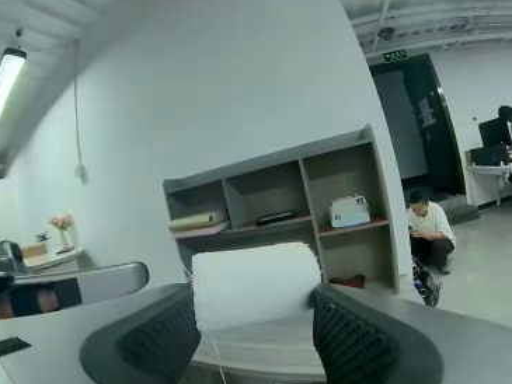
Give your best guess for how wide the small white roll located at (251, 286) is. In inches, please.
1.3 inches or so.

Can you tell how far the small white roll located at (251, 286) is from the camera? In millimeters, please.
81 millimeters, roughly.

